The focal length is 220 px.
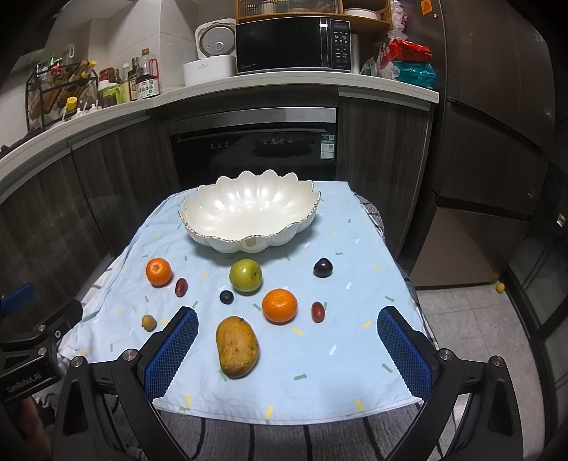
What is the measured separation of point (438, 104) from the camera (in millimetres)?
455

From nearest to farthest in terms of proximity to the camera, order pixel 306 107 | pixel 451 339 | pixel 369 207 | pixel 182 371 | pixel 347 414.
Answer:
1. pixel 347 414
2. pixel 182 371
3. pixel 369 207
4. pixel 306 107
5. pixel 451 339

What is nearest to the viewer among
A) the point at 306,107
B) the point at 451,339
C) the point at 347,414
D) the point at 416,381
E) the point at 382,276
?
the point at 416,381

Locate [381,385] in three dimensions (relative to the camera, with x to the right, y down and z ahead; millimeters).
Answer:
(105, 157, 189)

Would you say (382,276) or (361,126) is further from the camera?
(361,126)

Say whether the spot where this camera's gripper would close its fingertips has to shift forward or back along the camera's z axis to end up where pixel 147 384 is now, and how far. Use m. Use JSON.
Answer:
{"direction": "back", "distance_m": 0.076}

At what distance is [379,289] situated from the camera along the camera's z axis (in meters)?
0.30

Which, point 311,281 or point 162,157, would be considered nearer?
point 311,281

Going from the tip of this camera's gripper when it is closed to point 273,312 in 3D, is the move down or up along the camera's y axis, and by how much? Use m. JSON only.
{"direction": "down", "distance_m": 0.048}

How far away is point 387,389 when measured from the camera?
0.18m

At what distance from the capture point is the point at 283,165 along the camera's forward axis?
700 millimetres

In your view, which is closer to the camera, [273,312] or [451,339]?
[273,312]

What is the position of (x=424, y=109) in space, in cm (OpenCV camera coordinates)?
(44.2, -43.5, 49.9)

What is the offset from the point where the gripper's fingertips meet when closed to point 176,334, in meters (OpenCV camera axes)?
(-0.050, 0.003, -0.048)

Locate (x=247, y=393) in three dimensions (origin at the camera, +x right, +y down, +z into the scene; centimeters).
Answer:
(-4.4, 16.3, 19.7)

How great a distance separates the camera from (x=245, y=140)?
64.9 centimetres

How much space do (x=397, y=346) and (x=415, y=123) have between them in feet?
2.41

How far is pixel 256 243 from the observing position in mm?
330

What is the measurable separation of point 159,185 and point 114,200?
0.788 ft

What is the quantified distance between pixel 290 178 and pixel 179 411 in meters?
0.50

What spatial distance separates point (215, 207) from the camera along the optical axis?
0.49 m

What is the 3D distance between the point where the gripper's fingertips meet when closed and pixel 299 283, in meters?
0.20

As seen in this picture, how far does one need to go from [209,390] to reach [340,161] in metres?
0.70

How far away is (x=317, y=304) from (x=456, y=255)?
2.587 feet

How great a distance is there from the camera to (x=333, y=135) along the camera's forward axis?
0.61 metres

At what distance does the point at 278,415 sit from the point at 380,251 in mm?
307

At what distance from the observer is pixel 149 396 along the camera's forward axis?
5.2 centimetres
